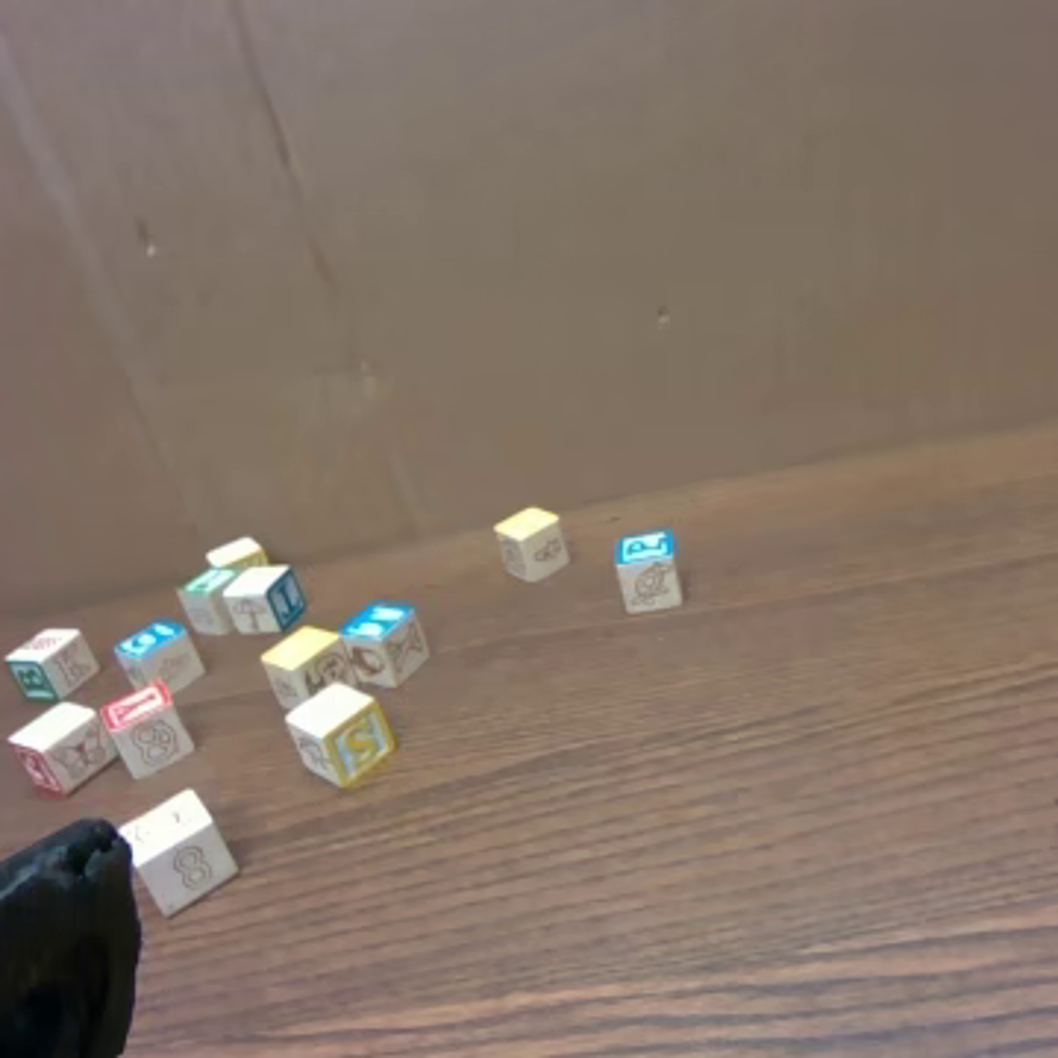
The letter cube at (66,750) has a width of 4.0 centimetres.
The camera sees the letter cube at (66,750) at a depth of 44.9 centimetres.
